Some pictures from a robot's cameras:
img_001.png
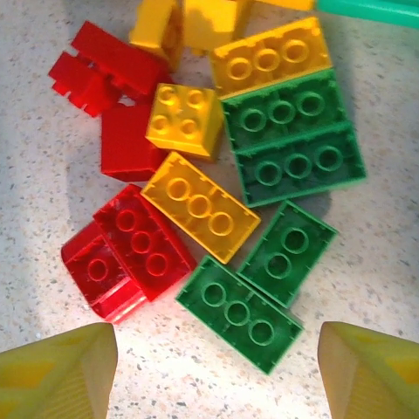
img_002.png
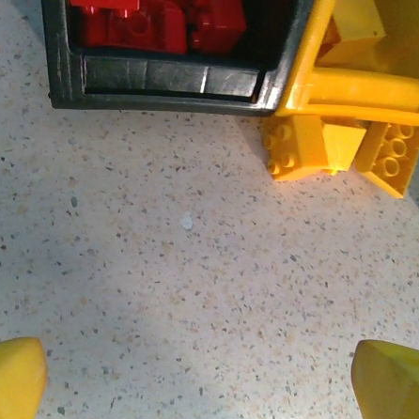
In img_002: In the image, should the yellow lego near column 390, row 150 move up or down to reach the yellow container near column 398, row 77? Up.
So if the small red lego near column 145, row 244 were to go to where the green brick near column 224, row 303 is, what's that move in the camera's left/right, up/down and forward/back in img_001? 46 millimeters to the right, 32 millimeters down, 10 millimeters back.
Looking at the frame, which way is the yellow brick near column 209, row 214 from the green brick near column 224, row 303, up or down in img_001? Up.
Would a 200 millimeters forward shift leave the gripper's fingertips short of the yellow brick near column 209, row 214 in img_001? No.
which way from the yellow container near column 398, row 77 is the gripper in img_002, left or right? Left.
